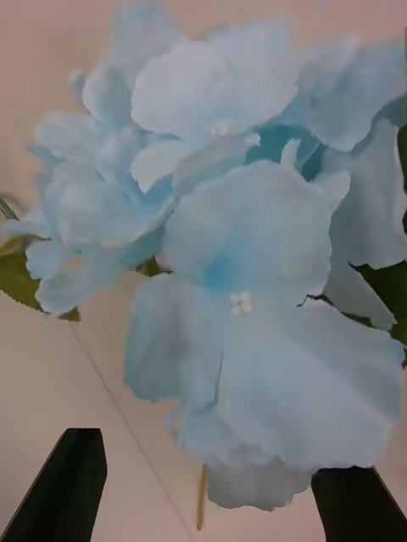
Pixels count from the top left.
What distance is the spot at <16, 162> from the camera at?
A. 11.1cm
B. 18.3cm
B.
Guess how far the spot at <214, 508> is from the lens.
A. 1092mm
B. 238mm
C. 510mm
B.
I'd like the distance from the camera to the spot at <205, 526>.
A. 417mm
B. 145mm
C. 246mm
C.
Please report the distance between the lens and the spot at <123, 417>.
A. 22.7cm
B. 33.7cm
A.
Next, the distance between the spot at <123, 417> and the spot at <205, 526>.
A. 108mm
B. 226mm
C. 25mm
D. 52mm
A.
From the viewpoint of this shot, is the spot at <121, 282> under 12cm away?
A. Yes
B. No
B.
